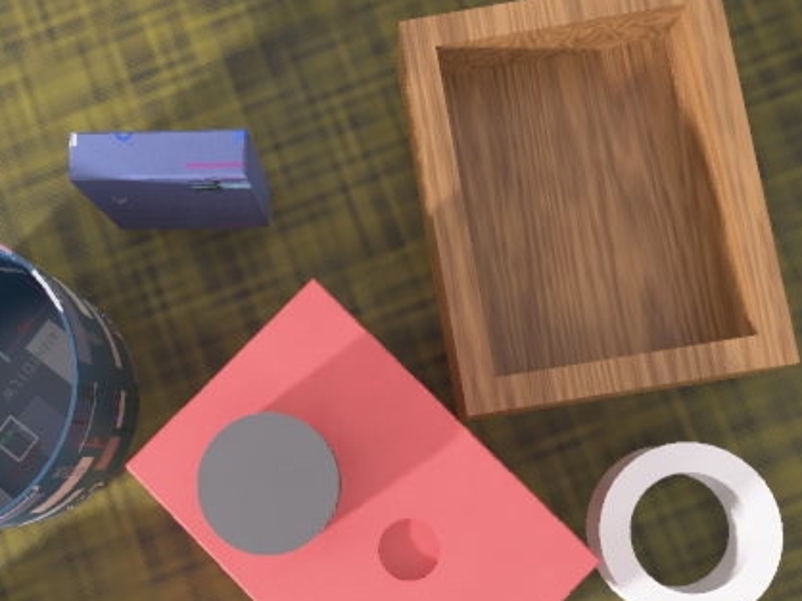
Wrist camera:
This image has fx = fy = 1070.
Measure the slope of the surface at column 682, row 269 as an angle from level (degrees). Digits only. 0
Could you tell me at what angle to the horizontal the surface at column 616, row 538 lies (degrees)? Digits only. 0
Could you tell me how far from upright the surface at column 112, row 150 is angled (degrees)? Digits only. 90
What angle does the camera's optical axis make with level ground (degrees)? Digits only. 81
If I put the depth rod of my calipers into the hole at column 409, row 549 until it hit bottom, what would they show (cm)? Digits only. 0.4
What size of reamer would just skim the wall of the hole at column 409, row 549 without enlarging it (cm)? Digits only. 1.4
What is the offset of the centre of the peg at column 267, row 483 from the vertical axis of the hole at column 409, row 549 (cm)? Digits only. 3.5
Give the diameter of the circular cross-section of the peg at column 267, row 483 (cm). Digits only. 3.2
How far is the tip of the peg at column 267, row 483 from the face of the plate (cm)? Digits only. 1.5
